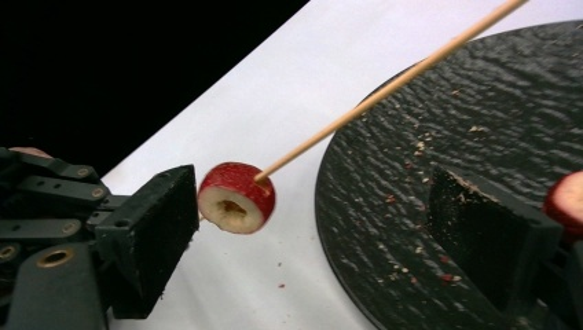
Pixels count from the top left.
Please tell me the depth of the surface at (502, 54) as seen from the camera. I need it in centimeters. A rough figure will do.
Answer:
19 centimeters.
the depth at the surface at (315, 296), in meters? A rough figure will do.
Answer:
0.17 meters.
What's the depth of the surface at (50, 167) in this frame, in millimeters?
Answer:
157 millimeters.
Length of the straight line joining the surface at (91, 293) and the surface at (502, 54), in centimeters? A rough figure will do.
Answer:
24 centimeters.
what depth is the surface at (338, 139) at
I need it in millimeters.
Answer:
207 millimeters.
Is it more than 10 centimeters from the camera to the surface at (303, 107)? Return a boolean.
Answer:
True
